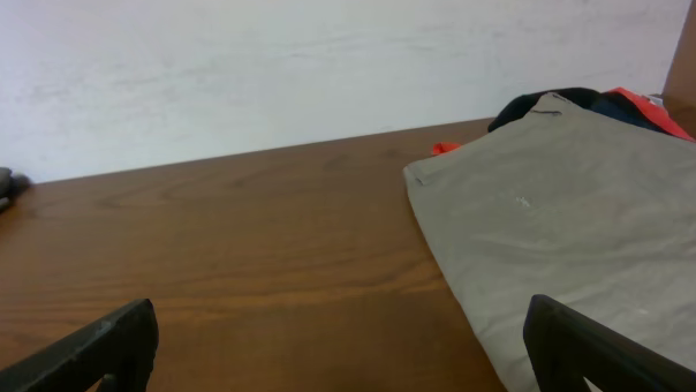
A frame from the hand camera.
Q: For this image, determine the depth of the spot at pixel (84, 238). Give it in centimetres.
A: 45.1cm
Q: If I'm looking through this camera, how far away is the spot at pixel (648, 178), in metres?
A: 0.361m
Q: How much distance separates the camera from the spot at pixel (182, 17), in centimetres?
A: 49.2cm
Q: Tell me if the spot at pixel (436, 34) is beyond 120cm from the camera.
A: nope
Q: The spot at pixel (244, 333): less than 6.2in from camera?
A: nope
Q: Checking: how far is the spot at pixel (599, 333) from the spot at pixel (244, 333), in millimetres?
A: 279mm
